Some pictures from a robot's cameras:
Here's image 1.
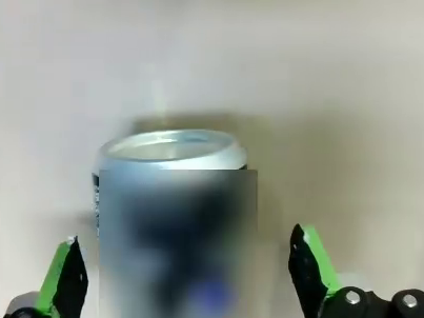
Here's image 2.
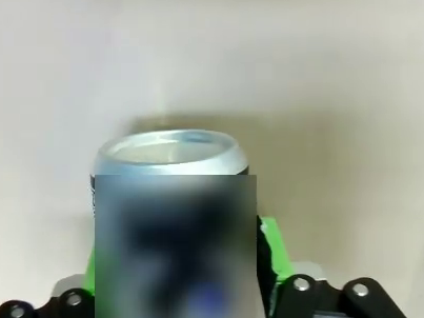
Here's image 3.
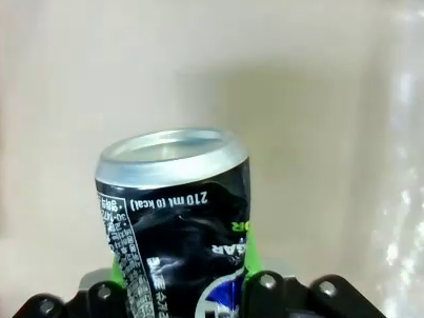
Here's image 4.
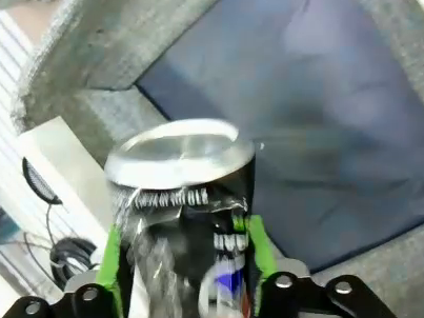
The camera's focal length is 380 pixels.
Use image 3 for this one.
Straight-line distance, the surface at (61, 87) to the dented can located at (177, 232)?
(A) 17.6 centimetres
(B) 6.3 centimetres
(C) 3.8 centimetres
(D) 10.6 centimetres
A

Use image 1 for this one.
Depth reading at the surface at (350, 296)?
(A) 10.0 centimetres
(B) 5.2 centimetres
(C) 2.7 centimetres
A

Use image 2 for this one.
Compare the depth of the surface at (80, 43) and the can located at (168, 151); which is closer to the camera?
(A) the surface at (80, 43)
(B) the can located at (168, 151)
B

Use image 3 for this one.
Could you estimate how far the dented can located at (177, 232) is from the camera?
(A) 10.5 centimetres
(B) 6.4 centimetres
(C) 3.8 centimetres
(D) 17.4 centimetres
A

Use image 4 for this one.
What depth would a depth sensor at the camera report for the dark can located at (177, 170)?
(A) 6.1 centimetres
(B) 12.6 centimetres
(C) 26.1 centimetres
B

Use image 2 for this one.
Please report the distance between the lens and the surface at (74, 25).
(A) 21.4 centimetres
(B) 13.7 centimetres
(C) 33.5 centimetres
B

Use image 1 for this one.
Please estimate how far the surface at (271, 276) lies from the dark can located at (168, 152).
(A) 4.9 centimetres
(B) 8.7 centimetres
B

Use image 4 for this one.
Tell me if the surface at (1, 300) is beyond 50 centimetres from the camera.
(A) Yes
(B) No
A

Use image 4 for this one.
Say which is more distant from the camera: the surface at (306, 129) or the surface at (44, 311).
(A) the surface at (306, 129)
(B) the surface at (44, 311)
A

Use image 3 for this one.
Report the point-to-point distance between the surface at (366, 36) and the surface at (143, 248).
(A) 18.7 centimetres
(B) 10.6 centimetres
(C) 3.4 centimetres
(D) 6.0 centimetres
A

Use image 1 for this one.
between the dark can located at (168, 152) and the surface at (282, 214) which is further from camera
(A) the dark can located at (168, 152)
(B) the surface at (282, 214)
B

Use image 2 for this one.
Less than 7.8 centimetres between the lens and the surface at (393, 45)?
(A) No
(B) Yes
A

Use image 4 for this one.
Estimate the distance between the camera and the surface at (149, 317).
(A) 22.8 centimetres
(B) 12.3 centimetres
B

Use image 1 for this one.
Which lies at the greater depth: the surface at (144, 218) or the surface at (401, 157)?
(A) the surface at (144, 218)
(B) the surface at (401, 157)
B

